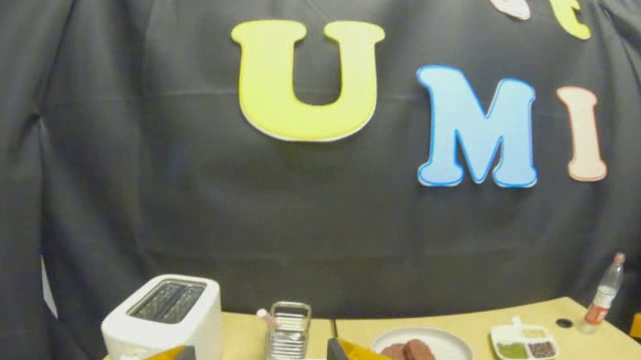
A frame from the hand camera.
[request] Pick the nearer of pixel (539,198) and pixel (182,56). Answer in a sentence.
[reply] Between pixel (539,198) and pixel (182,56), the one that comes first in depth is pixel (182,56).
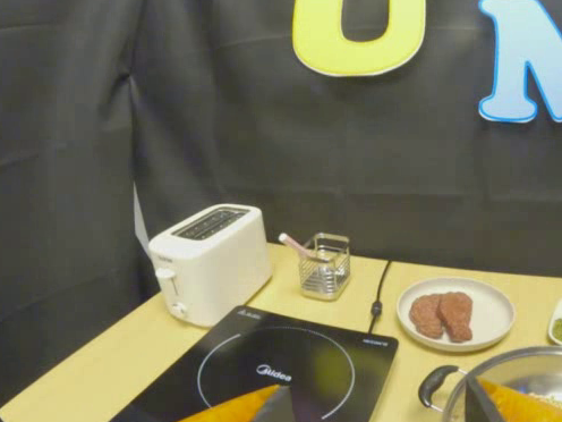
[request] Pick the nearer of the white toaster at pixel (210,262) and the cooktop at pixel (317,412). Answer in a sentence.
[reply] Between the white toaster at pixel (210,262) and the cooktop at pixel (317,412), the one that comes first in depth is the cooktop.
